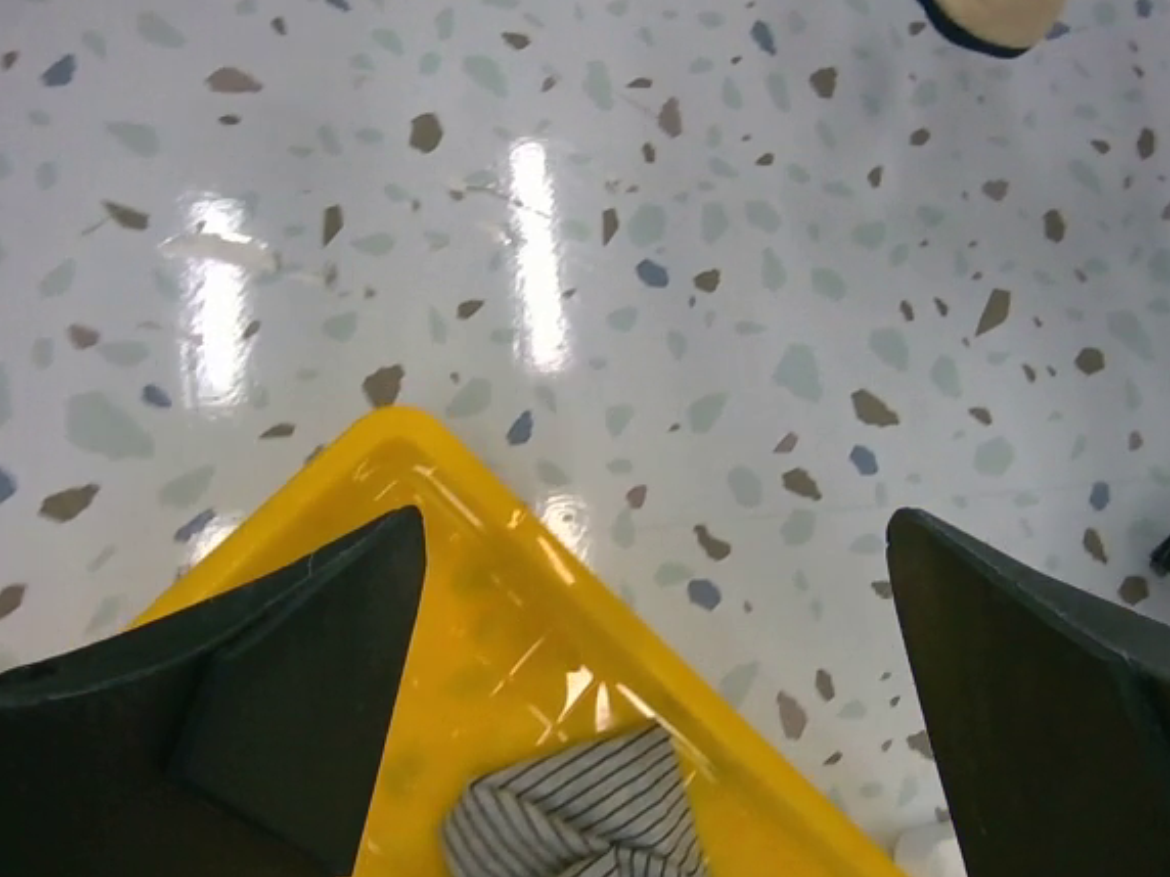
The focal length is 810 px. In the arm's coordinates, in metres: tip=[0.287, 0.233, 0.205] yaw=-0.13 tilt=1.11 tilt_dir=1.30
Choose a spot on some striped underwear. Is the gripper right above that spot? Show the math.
Striped underwear: pixel (586, 845)
Going straight down, the gripper lands at: (555, 562)
Gap right in the picture ~ 0.017 m
Gap up in the picture ~ -0.099 m
Picture right, in the arm's axes = (cos(yaw), sin(yaw)) = (cos(-0.13), sin(-0.13)) = (0.992, -0.130)
Picture up, in the arm's axes = (-sin(yaw), cos(yaw)) = (0.130, 0.992)
Move = gap right * picture right + gap up * picture up = 0.017 * (0.992, -0.130) + (-0.099) * (0.130, 0.992) = (0.004, -0.100) m
New position = tip + move = (0.287, 0.233) + (0.004, -0.100) = (0.291, 0.133) m
Distance to move = sqrt(0.004**2 + (-0.100)**2) = 0.100 m
Lined up (within 0.02 m)? 0.100 >= 0.02, so no
